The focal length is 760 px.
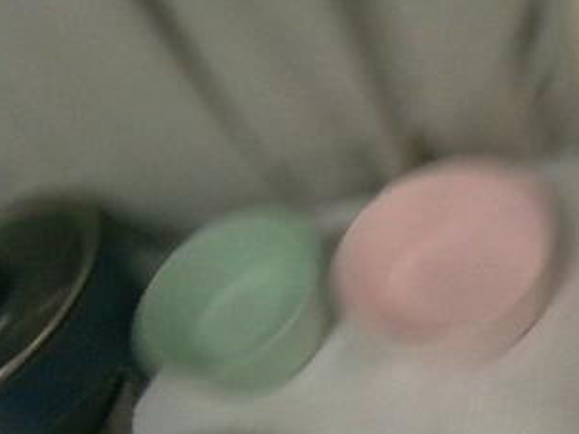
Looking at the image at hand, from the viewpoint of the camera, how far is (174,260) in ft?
1.527

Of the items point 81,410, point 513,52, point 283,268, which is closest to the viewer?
point 81,410

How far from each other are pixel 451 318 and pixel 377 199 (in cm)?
8.1

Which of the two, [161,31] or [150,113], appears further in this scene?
[150,113]

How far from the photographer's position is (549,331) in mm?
362

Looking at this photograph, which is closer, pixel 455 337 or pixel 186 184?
pixel 455 337

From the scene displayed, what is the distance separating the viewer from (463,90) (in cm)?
41.2

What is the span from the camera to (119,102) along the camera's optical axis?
43.8cm

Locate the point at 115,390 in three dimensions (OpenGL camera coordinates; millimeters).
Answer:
(-22, -22, -96)

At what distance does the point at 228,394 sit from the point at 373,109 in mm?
177

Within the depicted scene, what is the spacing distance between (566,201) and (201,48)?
0.700ft

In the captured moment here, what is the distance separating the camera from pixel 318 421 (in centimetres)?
38.8

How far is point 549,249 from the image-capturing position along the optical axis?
1.199ft

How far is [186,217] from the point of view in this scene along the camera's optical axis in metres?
0.513

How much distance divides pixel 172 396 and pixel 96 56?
0.195 meters

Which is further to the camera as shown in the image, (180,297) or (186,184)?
(186,184)

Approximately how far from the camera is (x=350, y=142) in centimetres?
45.3

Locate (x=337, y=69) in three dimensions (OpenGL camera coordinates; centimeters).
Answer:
(2.6, 7.9, -40.8)

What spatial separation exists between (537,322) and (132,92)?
0.823 feet

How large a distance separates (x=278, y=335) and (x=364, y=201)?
11.7 centimetres

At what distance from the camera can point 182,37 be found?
41.4 cm

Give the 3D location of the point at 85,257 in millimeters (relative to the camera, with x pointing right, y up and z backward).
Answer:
(-114, -22, -431)

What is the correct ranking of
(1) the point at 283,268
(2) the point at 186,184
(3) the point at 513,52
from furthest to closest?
(2) the point at 186,184 > (1) the point at 283,268 > (3) the point at 513,52
